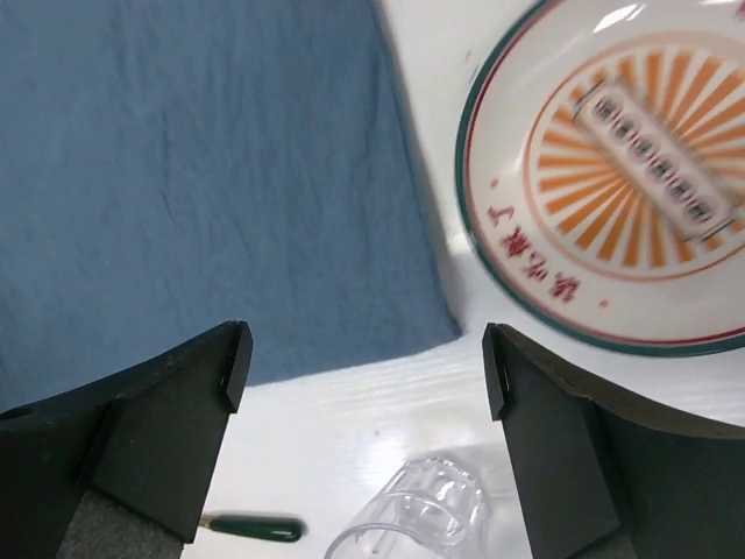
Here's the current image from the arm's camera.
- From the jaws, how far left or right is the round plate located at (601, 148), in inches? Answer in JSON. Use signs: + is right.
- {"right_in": 4.8}
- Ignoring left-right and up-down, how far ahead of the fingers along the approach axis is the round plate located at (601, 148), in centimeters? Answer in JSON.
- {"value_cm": 13.0}
